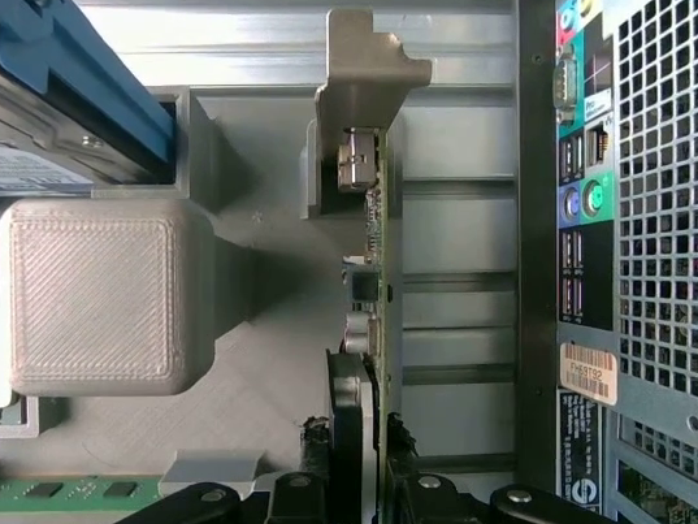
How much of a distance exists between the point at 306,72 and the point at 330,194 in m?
0.064

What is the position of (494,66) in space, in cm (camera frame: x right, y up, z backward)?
(6.2, 8.4, -22.5)

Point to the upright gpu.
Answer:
[373, 230]

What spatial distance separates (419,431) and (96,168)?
0.162 metres

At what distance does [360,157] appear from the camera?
0.137m

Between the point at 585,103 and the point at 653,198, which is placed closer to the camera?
the point at 653,198

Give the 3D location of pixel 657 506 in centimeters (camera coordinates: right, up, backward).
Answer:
(12.3, -9.7, -20.2)

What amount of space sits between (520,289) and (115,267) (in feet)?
0.559

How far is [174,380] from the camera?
72mm

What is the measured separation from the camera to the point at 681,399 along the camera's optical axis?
0.454ft

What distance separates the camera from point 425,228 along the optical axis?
22.2 cm

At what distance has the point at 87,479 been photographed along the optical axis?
20.0 cm

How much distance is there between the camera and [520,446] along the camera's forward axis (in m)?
0.210

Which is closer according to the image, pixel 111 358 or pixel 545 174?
pixel 111 358

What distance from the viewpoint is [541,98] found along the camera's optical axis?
20.7cm

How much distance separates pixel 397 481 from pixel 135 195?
5.00 inches

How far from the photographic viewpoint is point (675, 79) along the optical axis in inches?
5.70

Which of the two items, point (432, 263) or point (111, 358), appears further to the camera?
point (432, 263)
